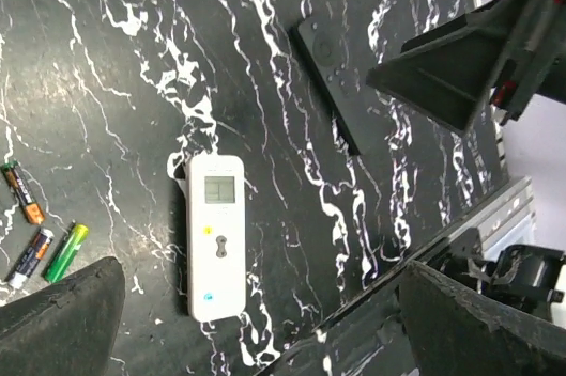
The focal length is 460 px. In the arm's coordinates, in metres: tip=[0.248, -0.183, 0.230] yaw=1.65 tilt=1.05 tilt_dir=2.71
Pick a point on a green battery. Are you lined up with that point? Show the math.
Green battery: at (78, 230)
Where the gripper would land if it went straight down: (60, 231)
Offset right in the image ≈ 0.009 m
Offset up in the image ≈ 0.000 m
Image right, in the arm's axes = (cos(yaw), sin(yaw)) = (cos(1.65), sin(1.65)) = (-0.079, 0.997)
Image up, in the arm's axes = (-sin(yaw), cos(yaw)) = (-0.997, -0.079)
Move = offset right × image right + offset up × image up = 0.009 × (-0.079, 0.997) + 0.000 × (-0.997, -0.079) = (-0.001, 0.009) m
New position = tip + move = (0.248, -0.183) + (-0.001, 0.009) = (0.247, -0.174) m
Distance to move = √((-0.001)² + 0.009²) = 0.009 m
Lined up (within 0.02 m)? 0.009 < 0.02, so yes
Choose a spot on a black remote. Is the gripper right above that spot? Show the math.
Black remote: at (318, 32)
Where the gripper would land if it went straight down: (60, 231)
Offset right in the image ≈ 0.232 m
Offset up in the image ≈ 0.183 m
Image right, in the arm's axes = (cos(yaw), sin(yaw)) = (cos(1.65), sin(1.65)) = (-0.079, 0.997)
Image up, in the arm's axes = (-sin(yaw), cos(yaw)) = (-0.997, -0.079)
Move = offset right × image right + offset up × image up = 0.232 × (-0.079, 0.997) + 0.183 × (-0.997, -0.079) = (-0.201, 0.217) m
New position = tip + move = (0.248, -0.183) + (-0.201, 0.217) = (0.047, 0.034) m
Distance to move = √((-0.201)² + 0.217²) = 0.296 m
Lined up (within 0.02 m)? 0.296 ≥ 0.02, so no
